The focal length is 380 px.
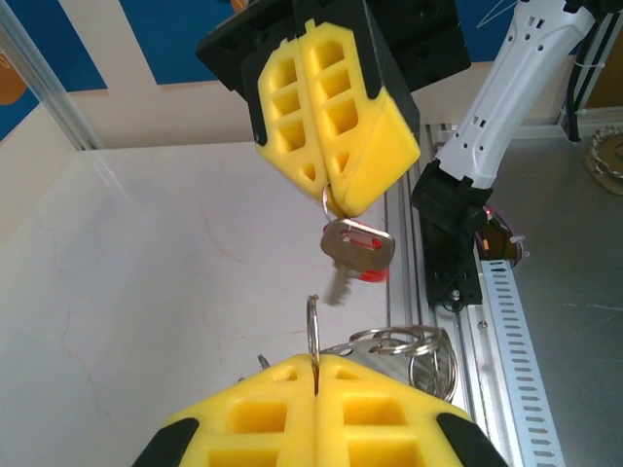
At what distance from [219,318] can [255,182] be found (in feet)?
0.94

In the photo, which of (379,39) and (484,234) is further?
(484,234)

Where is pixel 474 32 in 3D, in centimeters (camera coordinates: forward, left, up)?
(63.3, -27.1, 33.5)

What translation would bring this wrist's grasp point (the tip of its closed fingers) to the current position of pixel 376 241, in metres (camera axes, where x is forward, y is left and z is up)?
(0.036, -0.020, 0.032)

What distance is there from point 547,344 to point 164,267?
561 mm

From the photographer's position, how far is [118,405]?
48.6cm

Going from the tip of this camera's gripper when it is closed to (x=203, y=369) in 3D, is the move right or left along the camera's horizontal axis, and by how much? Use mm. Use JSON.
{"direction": "left", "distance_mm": 144}

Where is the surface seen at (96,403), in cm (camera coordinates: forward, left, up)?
(49.0, 27.9, -22.1)

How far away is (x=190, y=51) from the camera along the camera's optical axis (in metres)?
0.71

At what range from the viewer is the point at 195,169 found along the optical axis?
2.566 feet

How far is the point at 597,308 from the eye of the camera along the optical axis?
19.10 inches

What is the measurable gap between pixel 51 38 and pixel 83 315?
0.54 meters

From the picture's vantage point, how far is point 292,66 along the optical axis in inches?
5.39

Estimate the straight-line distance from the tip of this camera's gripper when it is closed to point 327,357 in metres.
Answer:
0.008

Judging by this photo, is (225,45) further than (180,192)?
No

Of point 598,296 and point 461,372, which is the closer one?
point 461,372

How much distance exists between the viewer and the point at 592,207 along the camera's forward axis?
58.8 centimetres

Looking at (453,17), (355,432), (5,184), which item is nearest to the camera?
(355,432)

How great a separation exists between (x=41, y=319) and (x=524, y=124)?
906mm

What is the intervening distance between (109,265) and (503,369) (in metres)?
0.61

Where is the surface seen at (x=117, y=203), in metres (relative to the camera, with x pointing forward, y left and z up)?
(0.746, 0.382, 0.057)

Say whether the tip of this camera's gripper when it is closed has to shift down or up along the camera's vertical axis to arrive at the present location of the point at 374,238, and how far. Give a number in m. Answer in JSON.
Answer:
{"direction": "up", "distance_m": 0.033}

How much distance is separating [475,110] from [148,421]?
0.54 m

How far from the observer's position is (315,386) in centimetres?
7.5

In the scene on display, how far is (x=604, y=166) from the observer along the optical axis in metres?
0.62

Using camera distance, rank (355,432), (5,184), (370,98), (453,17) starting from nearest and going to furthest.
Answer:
(355,432) → (370,98) → (453,17) → (5,184)

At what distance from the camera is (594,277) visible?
0.51 m
